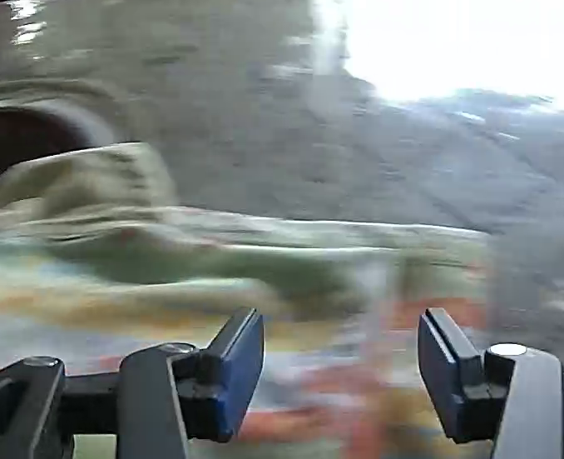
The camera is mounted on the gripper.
1. How far is pixel (523, 390) from me, looking through this camera? Report lengths in cm.
8.1
2. I'm trying to tell which is farther from the camera, pixel (297, 451) or pixel (215, 117).
pixel (215, 117)
3. Is the separation between pixel (524, 111) and the camera under 20 cm? Yes or no?
no
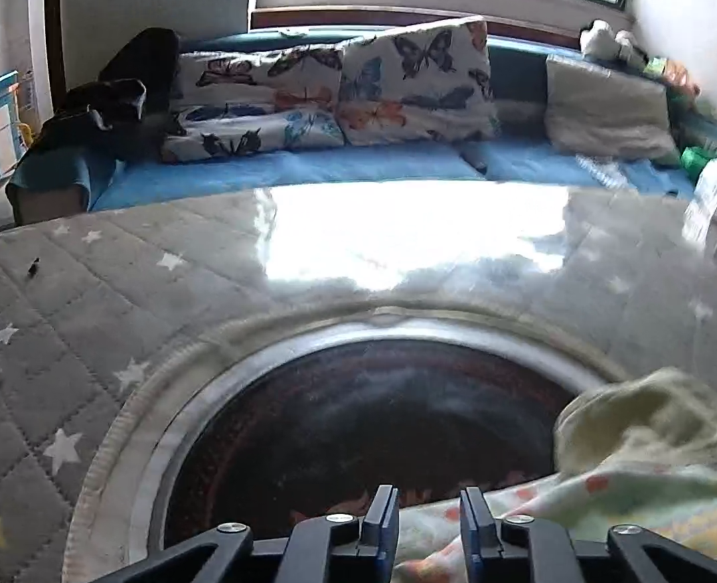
4. How far is pixel (707, 496) from me, looking through this camera? Report lengths in cm.
16.7
5. I'm trying to tell which is farther from the camera, pixel (131, 477) or pixel (700, 582).
pixel (131, 477)
6. Is the separation between pixel (480, 48) and the camera under 110 cm? Yes or no?
no
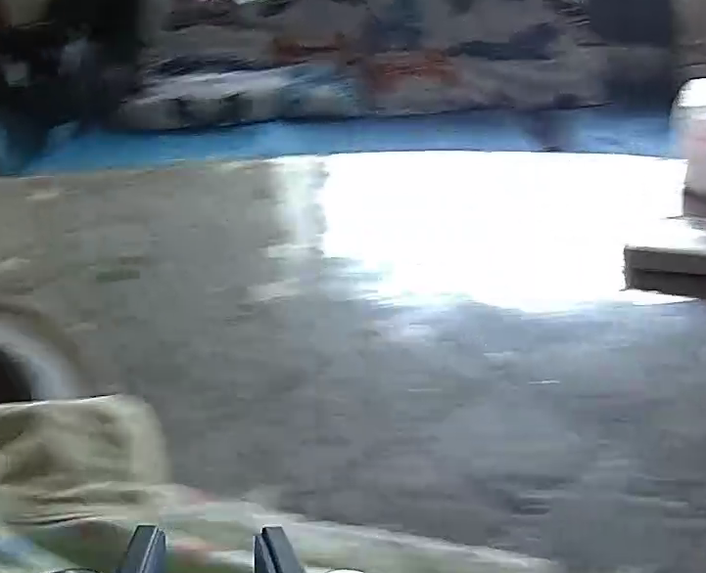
7. How far is pixel (667, 401) from me, looking through this camera? Report lengths in cm.
28.1
8. I'm trying to tell which is farther from the camera, pixel (358, 109) or pixel (508, 532).
pixel (358, 109)
9. Is the separation between pixel (251, 113) and the camera under 100 cm? Yes or no?
no
